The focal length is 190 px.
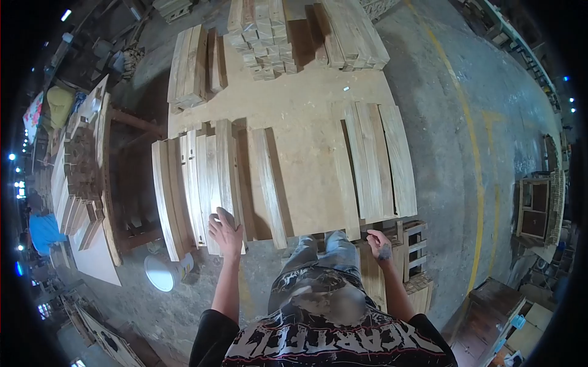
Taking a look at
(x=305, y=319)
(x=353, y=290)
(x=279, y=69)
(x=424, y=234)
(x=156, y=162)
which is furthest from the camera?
(x=424, y=234)

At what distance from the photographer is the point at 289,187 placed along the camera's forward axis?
27.67 inches

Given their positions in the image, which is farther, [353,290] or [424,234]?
[424,234]

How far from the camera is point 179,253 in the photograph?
558mm

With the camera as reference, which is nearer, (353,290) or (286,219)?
(353,290)

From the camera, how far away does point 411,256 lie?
1.399 m

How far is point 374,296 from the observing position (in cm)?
114.7

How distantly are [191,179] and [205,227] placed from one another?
18.5 centimetres

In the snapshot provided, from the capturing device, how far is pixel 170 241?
21.32 inches

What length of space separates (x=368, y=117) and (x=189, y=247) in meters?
0.847

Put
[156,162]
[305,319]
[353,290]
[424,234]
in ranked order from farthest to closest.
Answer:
[424,234]
[156,162]
[353,290]
[305,319]

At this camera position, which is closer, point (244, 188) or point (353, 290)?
point (353, 290)

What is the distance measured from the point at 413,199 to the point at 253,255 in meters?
1.207

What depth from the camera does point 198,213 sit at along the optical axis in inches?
24.69

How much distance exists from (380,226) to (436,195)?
61.1 centimetres

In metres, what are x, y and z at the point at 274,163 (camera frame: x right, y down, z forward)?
(-0.084, -0.087, 0.707)

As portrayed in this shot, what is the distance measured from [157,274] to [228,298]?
111.8 cm

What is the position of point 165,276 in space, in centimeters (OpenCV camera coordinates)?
(-96.4, 66.3, 101.7)

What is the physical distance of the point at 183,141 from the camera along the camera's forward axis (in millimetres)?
625

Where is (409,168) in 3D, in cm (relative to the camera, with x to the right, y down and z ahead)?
(43.5, -7.0, 63.2)

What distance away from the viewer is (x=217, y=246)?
625 millimetres

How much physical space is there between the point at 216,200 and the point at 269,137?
0.310 m

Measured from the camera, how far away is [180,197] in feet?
2.030
